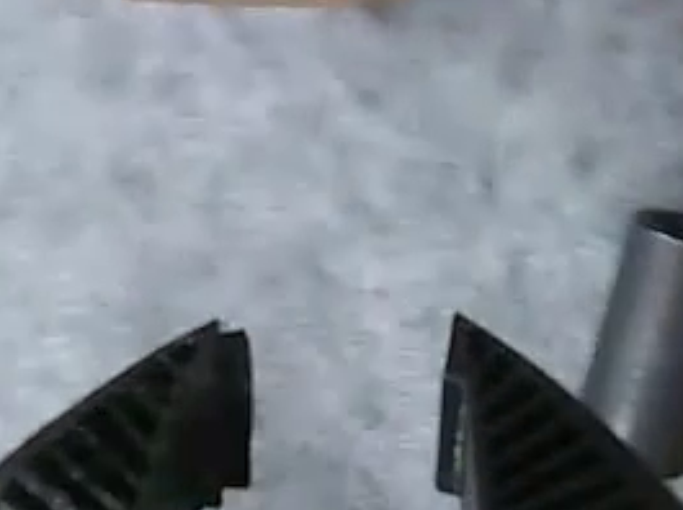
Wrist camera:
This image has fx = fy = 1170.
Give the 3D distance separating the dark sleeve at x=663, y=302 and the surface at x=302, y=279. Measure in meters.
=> approx. 0.063 m
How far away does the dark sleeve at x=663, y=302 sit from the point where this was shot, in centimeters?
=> approx. 14.6 cm
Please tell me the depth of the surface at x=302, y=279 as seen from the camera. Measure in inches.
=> approx. 7.5 in
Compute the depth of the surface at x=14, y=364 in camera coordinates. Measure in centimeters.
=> approx. 23.0 cm
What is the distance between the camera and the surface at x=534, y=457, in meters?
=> approx. 0.109 m
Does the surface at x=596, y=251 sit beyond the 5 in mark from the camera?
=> yes
